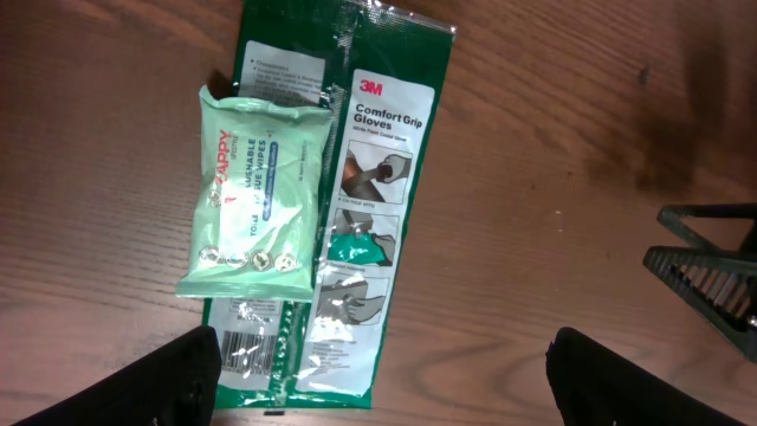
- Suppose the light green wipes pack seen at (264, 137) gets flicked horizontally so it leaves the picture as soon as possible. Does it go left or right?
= left
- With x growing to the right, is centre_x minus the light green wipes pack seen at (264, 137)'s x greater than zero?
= yes
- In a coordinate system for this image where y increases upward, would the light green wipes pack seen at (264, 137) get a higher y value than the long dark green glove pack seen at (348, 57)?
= no
